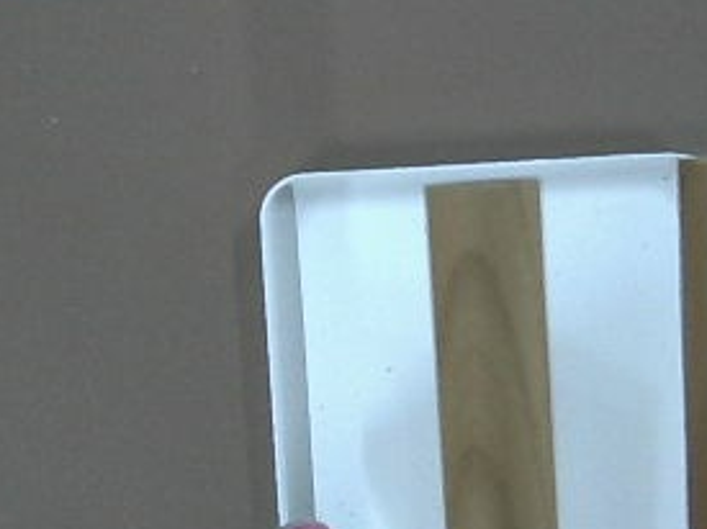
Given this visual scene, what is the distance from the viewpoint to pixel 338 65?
278 mm

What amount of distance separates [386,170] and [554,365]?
0.202ft

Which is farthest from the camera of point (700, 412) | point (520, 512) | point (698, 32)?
point (698, 32)

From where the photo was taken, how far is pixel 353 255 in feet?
0.922

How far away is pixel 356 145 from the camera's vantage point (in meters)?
0.279

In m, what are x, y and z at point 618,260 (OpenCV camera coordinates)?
(0.063, -0.001, 0.282)

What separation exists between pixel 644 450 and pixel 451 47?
10.8 centimetres

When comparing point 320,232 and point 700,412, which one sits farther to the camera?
point 320,232

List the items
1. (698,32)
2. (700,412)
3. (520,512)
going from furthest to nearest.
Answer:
(698,32)
(700,412)
(520,512)

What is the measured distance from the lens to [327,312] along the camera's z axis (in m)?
0.282

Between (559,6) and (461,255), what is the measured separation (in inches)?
5.83

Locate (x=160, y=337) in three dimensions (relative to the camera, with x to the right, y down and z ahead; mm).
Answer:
(-45, 17, 284)

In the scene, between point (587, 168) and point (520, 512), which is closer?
point (520, 512)

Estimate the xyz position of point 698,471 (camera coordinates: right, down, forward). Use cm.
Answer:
(5.4, 3.3, 18.6)

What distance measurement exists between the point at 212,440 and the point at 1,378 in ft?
0.166

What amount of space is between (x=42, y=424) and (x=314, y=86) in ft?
0.333

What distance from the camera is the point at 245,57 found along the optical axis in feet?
0.910

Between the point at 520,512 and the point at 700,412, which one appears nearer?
the point at 520,512

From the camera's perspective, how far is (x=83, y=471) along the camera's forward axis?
0.940ft

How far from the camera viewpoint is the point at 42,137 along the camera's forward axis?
27.9cm

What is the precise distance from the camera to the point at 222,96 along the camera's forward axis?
10.95 inches

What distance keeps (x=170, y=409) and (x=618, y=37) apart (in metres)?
0.137

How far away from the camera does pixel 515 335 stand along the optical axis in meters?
0.146
